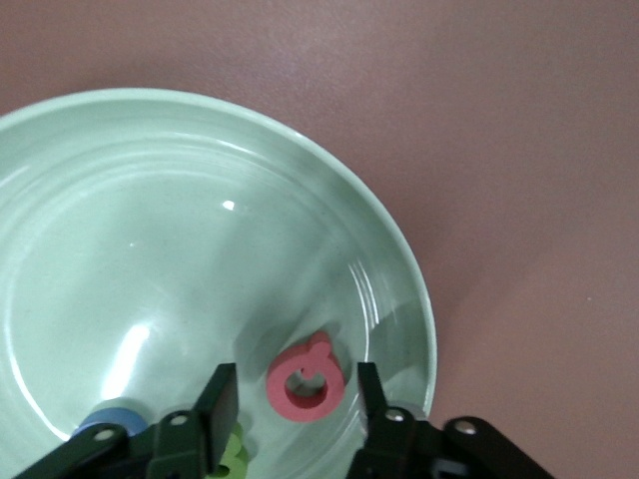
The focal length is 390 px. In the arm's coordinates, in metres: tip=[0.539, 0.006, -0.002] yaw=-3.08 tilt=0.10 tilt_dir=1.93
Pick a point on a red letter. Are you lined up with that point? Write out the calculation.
Red letter: at (305, 380)
Going straight down, the gripper lands at: (296, 380)
Offset right in the picture ≈ 0.003 m
Offset up in the picture ≈ 0.000 m
Picture right, in the arm's axes = (cos(yaw), sin(yaw)) = (cos(-3.08), sin(-3.08)) = (-0.998, -0.062)
Picture up, in the arm's axes = (-sin(yaw), cos(yaw)) = (0.062, -0.998)
Move = offset right × picture right + offset up × picture up = 0.003 × (-0.998, -0.062) + 0.000 × (0.062, -0.998) = (-0.003, 0.000) m
Target = tip + move = (0.539, 0.006) + (-0.003, 0.000) = (0.536, 0.006) m
Length of the move = √((-0.003)² + 0.000²) = 0.003 m
Lined up (within 0.02 m)? 0.003 < 0.02, so yes
